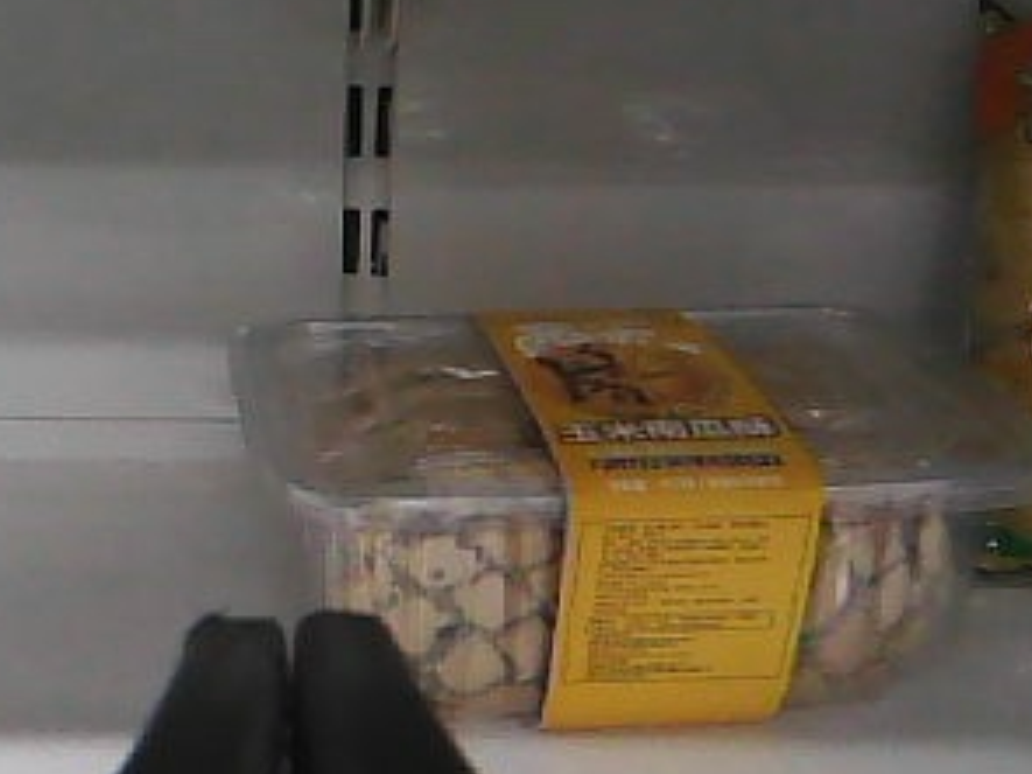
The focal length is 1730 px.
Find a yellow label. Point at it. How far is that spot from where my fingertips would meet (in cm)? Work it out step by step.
Where the fingertips would meet: pixel (286, 744), depth: about 12.0 cm
Yellow label: pixel (694, 495), depth: about 48.2 cm
Forward = object depth - fingertip depth = 48.2 - 12.0 = 36.2 cm
Right of the fingertips: about 11.3 cm
Down from the fingertips: about 2.1 cm
Distance = sqrt(forward^2 + right^2 + down^2) = sqrt(36.2^2 + 11.3^2 + 2.1^2) = 38.0 cm
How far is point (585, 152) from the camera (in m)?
0.669
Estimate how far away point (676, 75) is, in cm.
65.9
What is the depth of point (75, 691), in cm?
54.8
